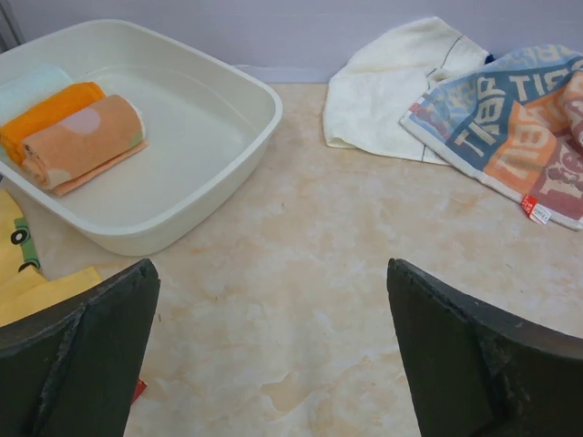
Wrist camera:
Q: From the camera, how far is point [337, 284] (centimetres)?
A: approx. 40.6 centimetres
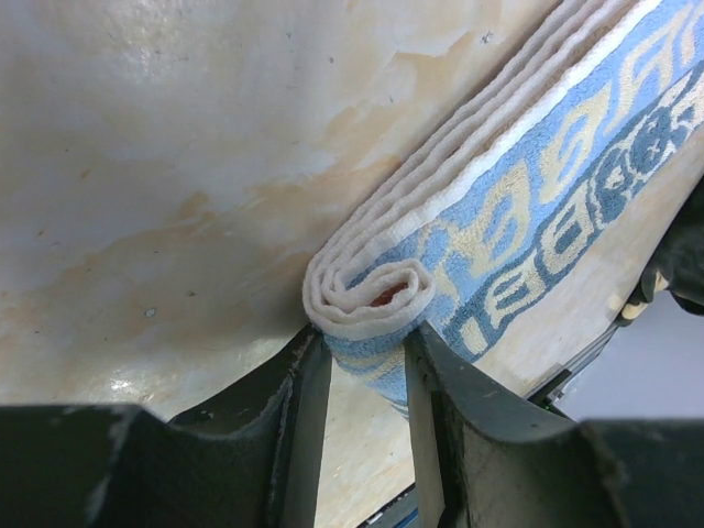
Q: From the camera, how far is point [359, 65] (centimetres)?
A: approx. 10.3 centimetres
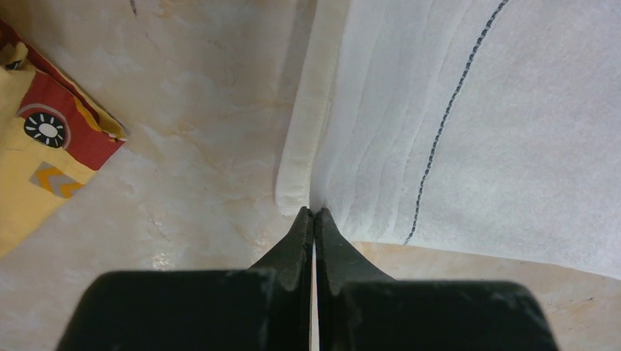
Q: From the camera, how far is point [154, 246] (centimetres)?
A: approx. 20.3 centimetres
